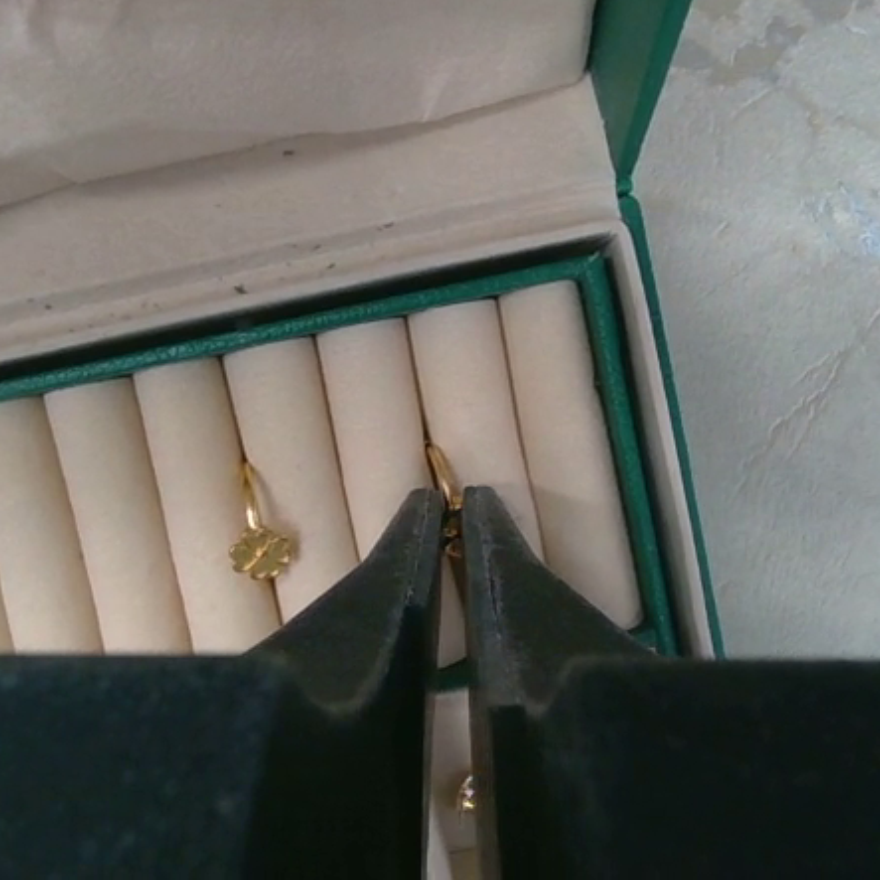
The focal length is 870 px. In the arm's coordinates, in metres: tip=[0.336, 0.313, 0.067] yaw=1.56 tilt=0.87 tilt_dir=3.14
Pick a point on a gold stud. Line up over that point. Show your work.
Gold stud: pixel (265, 551)
Spot straight below the gripper: (454, 475)
Gap right in the picture ~ -0.032 m
Gap up in the picture ~ -0.008 m
Picture right, in the arm's axes = (cos(yaw), sin(yaw)) = (cos(1.56), sin(1.56)) = (0.011, 1.000)
Picture up, in the arm's axes = (-sin(yaw), cos(yaw)) = (-1.000, 0.011)
Move = gap right * picture right + gap up * picture up = -0.032 * (0.011, 1.000) + (-0.008) * (-1.000, 0.011) = (0.008, -0.032) m
Goal = tip + move = (0.336, 0.313) + (0.008, -0.032) = (0.344, 0.281) m
Length of the move = sqrt(0.008**2 + (-0.032)**2) = 0.033 m
Lined up already (within 0.02 m)? 0.033 >= 0.02, so no
